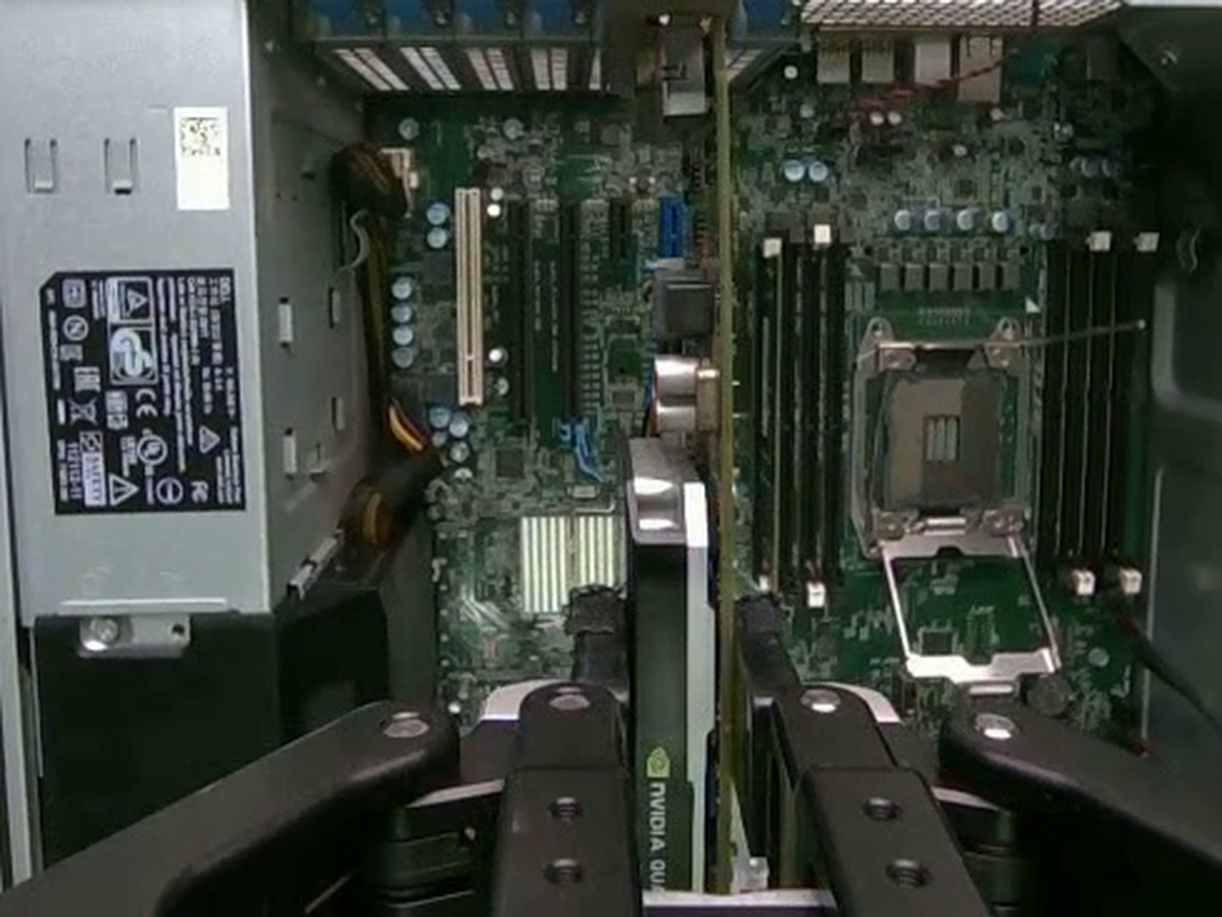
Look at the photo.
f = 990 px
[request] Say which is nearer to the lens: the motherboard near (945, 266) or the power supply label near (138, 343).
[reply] power supply label
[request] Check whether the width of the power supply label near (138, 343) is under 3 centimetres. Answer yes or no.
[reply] No
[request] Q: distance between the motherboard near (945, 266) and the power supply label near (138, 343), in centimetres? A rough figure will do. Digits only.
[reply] 31
